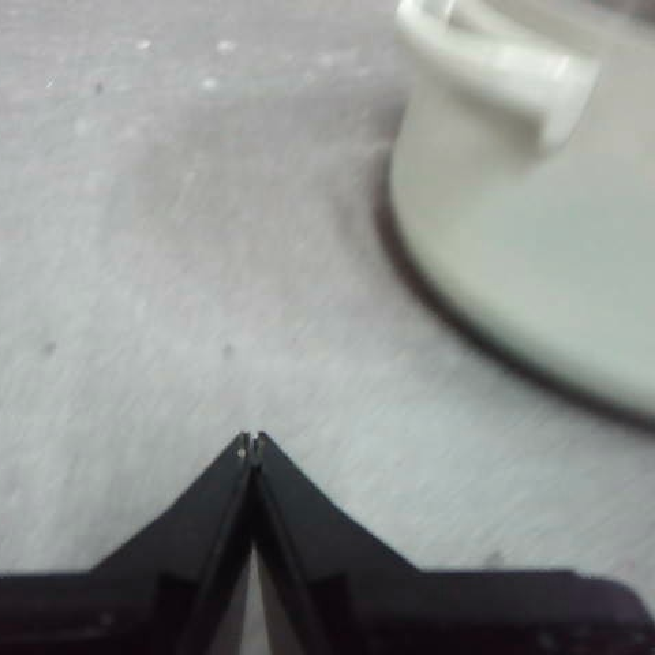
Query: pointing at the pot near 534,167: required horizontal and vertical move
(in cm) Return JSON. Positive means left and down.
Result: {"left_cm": -9.3, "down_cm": -5.0}
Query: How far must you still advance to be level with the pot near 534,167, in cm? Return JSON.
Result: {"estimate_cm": 9.5}
